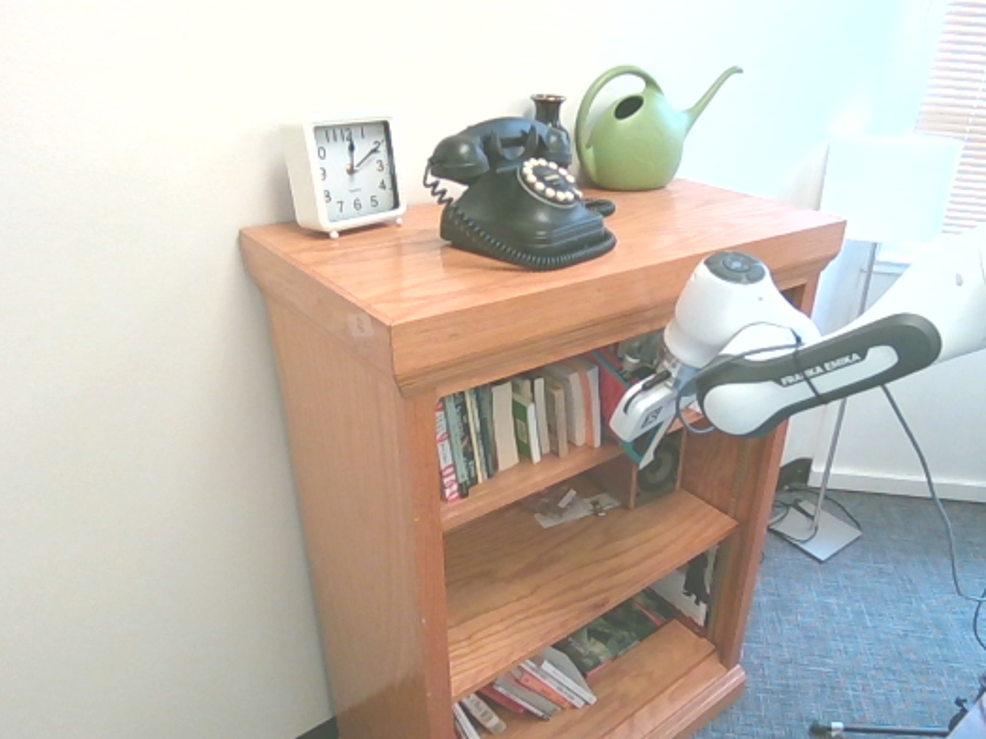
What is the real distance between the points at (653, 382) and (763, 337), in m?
0.153
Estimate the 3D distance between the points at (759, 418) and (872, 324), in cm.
15.0
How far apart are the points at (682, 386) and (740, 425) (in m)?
0.150
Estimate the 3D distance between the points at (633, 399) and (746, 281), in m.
0.195
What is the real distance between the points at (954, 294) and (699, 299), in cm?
26.8
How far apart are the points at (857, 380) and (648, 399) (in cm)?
27.1
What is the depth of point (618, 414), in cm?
95.3
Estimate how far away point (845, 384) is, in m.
0.729
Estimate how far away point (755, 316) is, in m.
0.849
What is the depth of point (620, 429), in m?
0.960
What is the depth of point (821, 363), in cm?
72.8
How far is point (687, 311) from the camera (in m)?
0.871
